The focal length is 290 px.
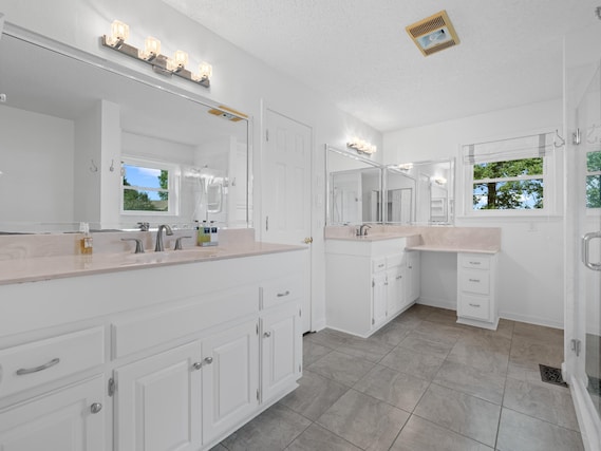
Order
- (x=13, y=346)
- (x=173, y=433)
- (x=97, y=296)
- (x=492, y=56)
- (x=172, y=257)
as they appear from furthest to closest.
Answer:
(x=492, y=56) → (x=172, y=257) → (x=173, y=433) → (x=97, y=296) → (x=13, y=346)

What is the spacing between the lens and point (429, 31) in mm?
1979

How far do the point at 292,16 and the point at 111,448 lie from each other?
2421 mm

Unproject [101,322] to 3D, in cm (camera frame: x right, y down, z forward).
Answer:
(-69, 34, 103)

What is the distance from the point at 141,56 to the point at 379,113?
2.65 metres

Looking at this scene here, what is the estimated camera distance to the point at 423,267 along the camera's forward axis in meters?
3.89

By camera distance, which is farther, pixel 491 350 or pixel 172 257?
pixel 491 350

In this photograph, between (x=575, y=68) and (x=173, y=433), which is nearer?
(x=173, y=433)

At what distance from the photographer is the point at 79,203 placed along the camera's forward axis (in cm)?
152

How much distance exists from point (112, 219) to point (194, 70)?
44.5 inches

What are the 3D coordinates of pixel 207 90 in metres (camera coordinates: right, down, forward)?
(-0.65, -0.95, 2.05)

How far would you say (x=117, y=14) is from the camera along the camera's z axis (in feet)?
5.32

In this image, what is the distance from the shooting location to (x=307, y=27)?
79.2 inches

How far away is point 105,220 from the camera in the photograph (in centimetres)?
159

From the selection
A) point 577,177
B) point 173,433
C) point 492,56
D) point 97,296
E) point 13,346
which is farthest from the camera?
point 492,56

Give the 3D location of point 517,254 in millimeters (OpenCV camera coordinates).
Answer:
(2513, 330, 3209)

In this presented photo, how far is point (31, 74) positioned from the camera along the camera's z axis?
4.58ft

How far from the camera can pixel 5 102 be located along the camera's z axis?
1.33 meters

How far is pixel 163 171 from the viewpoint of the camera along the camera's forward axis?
186 cm

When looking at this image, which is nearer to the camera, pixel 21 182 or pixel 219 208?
pixel 21 182

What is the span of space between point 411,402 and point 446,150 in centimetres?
310

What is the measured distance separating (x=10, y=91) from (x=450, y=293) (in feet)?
14.0

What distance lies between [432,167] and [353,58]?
2034 millimetres
